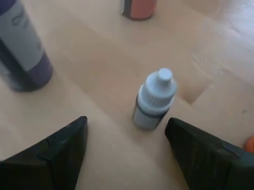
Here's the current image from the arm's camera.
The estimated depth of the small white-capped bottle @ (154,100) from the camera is 68 mm.
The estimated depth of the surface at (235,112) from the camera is 105 mm.
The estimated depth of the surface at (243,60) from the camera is 126 mm.
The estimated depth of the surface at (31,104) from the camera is 92 mm.
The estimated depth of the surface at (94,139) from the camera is 88 mm.
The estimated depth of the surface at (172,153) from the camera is 89 mm.
